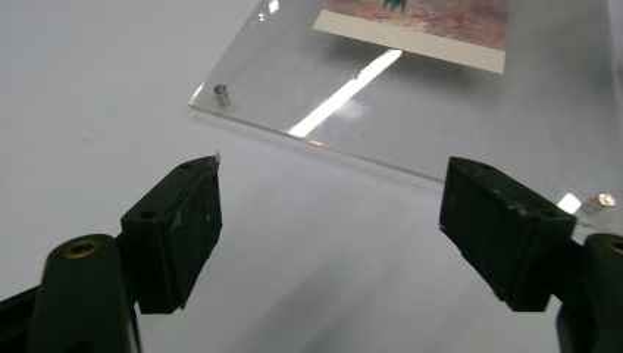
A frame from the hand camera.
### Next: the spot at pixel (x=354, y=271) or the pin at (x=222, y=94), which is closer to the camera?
spot at pixel (x=354, y=271)

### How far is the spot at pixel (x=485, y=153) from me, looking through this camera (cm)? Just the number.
20.2

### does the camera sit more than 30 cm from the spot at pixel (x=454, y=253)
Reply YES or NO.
NO

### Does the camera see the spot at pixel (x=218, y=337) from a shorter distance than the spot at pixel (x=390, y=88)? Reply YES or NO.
YES

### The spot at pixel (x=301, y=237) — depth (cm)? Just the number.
15.5

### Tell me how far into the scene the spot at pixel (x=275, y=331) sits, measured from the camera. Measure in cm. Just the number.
12.8

